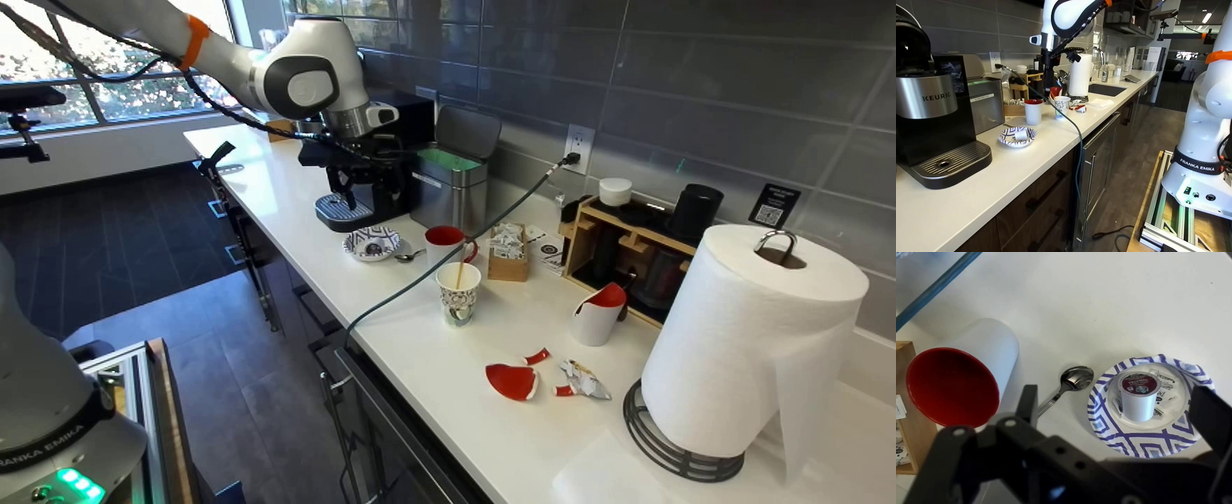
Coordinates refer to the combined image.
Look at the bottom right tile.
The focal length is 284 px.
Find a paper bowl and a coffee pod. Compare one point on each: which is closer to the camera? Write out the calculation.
Paper bowl: pixel (1146, 447), depth ≈ 38.2 cm
Coffee pod: pixel (1139, 407), depth ≈ 33.1 cm
Comparison: 33.1 < 38.2
Closer to the camera: coffee pod
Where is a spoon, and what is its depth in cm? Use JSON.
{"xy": [1077, 378], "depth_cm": 35.9}
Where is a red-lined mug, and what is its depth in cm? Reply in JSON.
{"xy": [953, 387], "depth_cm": 30.4}
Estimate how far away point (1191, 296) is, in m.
0.314
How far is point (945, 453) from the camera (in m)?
0.095
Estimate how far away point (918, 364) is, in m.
0.256
